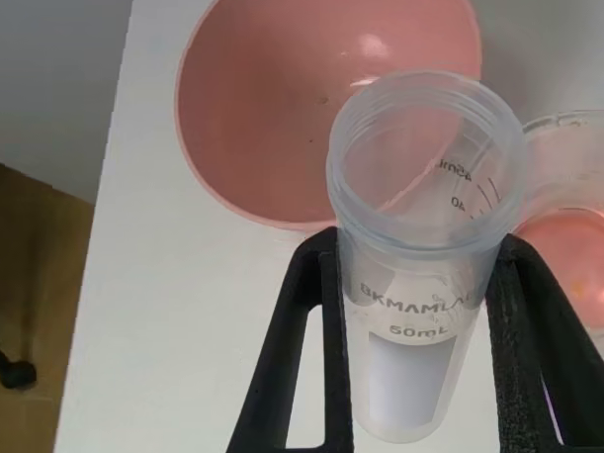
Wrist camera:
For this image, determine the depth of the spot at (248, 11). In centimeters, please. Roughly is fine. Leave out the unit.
34
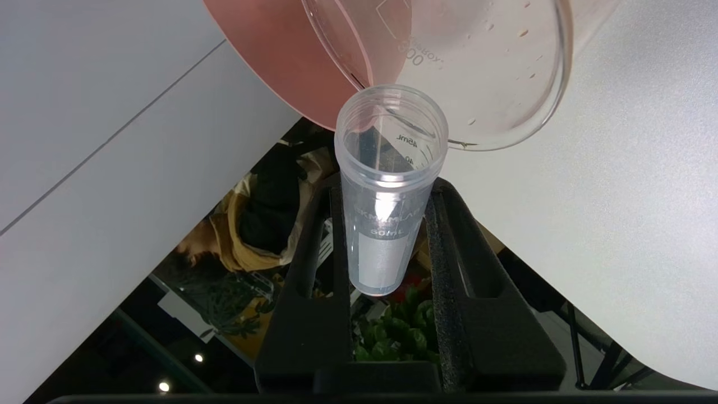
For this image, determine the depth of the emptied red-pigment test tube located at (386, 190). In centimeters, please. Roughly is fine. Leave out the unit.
10
